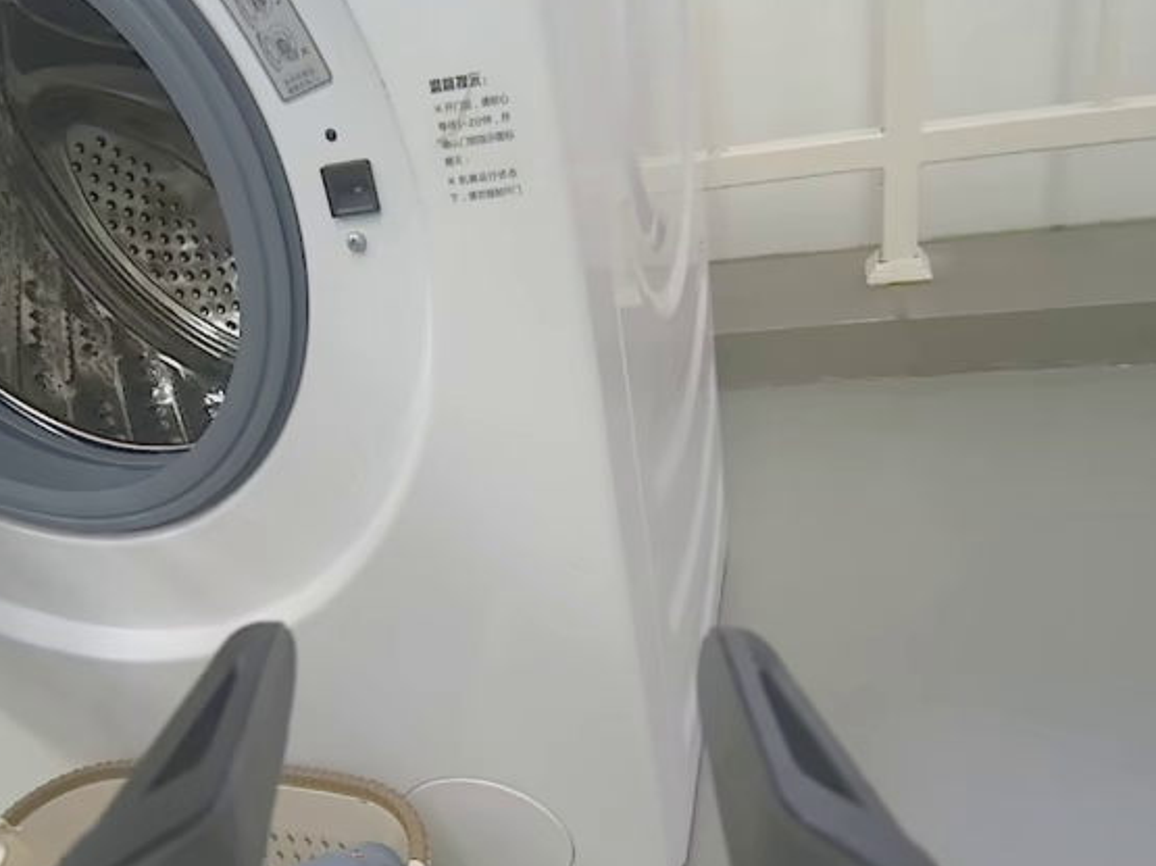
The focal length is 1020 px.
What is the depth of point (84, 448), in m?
0.563
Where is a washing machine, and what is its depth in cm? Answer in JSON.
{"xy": [305, 311], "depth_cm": 44.6}
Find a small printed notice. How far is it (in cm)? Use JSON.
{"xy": [480, 155], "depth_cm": 36.5}
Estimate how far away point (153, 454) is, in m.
0.566
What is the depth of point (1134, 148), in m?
1.087
